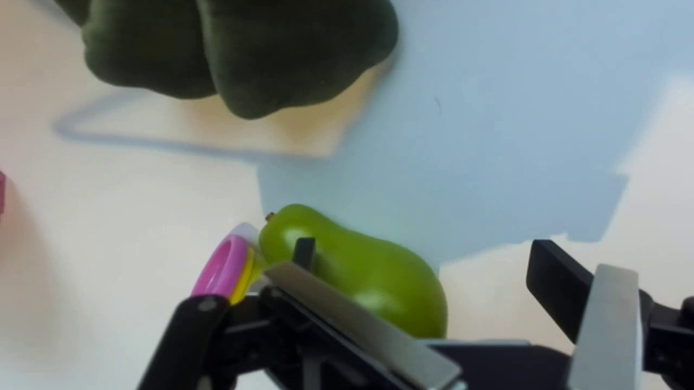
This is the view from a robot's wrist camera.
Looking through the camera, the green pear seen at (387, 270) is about 17 cm away.
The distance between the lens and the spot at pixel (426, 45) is 15 cm.
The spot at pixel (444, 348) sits 9 cm from the camera.
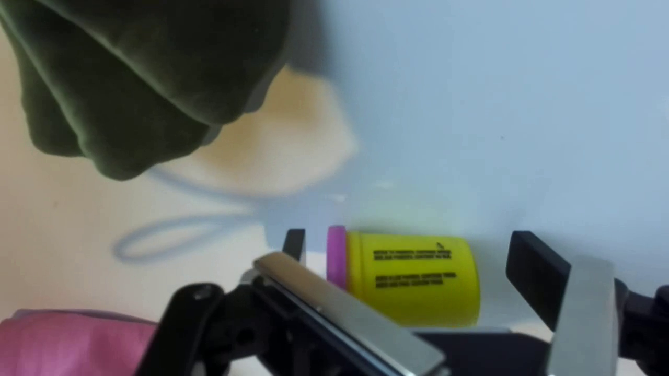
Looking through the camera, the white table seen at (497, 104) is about 14 cm away.
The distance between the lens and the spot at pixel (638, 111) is 14 cm.
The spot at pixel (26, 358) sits 21 cm from the camera.
